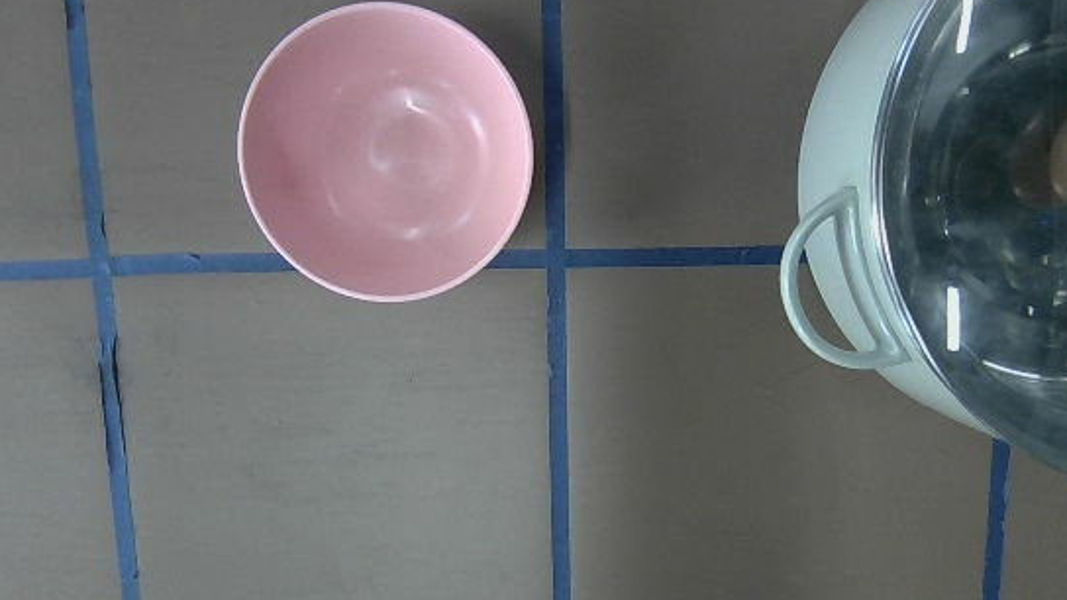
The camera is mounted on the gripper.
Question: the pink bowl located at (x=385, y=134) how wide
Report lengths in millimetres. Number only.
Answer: 133

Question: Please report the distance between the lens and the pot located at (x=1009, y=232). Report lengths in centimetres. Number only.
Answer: 42.9

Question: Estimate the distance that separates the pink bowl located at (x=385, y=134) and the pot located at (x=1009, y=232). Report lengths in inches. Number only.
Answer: 12.1

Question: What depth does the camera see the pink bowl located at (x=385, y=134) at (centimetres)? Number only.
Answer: 45.8

